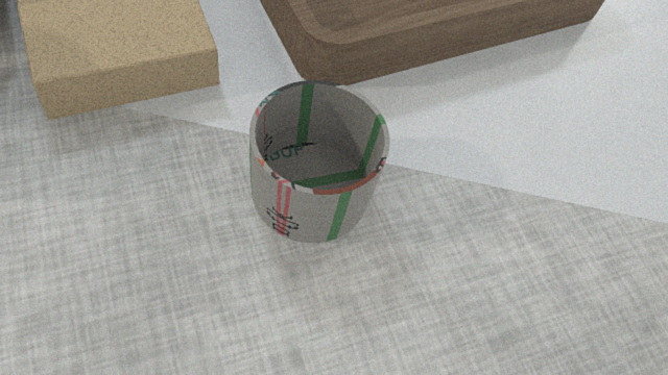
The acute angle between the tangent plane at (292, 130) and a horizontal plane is 88°.
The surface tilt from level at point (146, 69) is 90°.
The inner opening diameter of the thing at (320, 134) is 5.2 cm.
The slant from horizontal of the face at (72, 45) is 0°.
